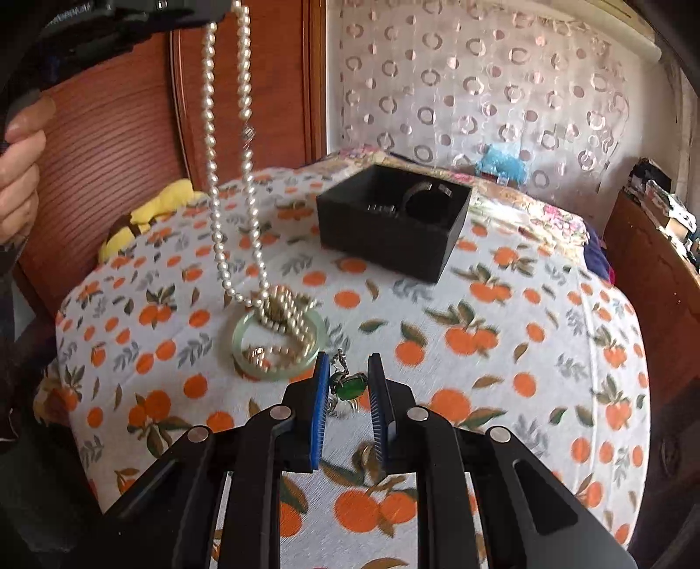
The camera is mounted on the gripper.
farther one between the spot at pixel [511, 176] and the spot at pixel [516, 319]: spot at pixel [511, 176]
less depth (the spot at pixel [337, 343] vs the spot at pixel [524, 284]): spot at pixel [337, 343]
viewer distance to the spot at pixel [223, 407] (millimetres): 155
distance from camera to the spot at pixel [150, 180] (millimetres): 666
